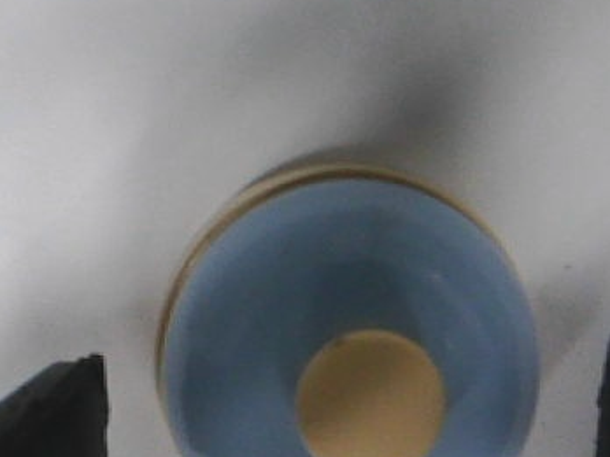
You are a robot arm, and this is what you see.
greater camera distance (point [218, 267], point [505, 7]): Point [505, 7]
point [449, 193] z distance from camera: 150 mm
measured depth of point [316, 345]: 115 mm
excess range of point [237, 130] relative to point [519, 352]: 27 mm
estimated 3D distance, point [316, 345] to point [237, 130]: 49 mm
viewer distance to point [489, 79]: 149 mm
